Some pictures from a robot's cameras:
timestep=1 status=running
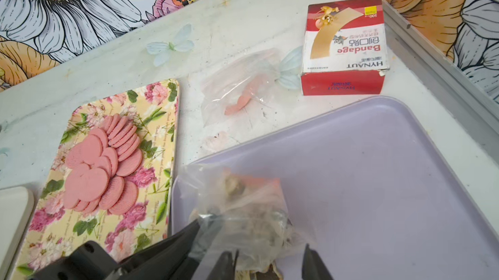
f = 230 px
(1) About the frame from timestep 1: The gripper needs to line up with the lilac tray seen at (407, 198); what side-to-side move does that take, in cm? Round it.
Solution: 14 centimetres right
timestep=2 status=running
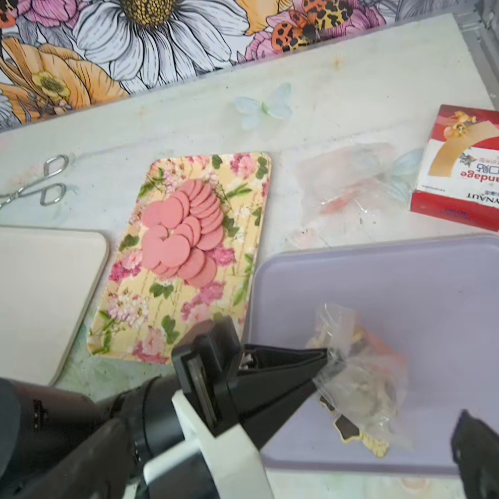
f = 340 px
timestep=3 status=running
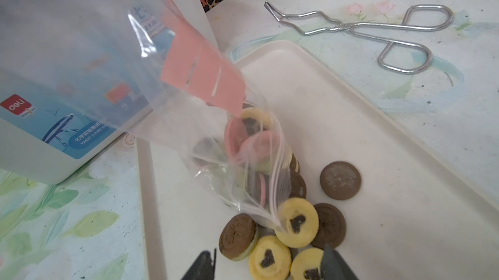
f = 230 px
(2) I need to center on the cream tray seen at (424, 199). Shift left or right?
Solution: right
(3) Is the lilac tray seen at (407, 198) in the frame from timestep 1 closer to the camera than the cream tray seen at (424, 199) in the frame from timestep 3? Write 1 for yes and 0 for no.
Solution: 0
